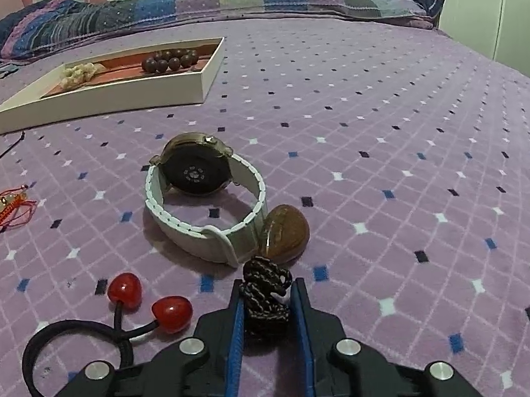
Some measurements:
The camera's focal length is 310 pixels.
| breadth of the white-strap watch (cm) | 5.6 |
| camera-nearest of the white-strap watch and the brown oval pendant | brown oval pendant |
